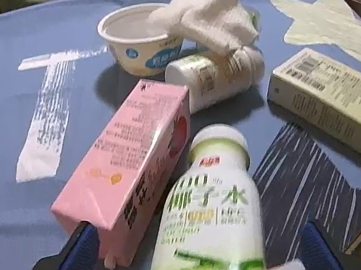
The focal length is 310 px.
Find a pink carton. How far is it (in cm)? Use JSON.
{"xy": [122, 169], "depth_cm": 16.8}
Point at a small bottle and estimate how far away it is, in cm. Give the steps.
Position in the image: (204, 78)
Edge pixels: (207, 55), (227, 99)
Size in the image = √((227 − 207)² + (99 − 55)²) = 48 px
Physical size ≈ 4.0 cm
Depth = focal length × physical size ÷ size in the image = 310 × 4.0 ÷ 48 = 25.8 cm
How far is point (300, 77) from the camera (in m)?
0.260
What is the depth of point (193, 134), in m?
0.256
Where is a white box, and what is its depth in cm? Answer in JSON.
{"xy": [337, 103], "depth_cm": 23.7}
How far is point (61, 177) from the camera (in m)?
0.226
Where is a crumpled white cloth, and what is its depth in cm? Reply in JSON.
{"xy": [204, 18], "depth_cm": 26.3}
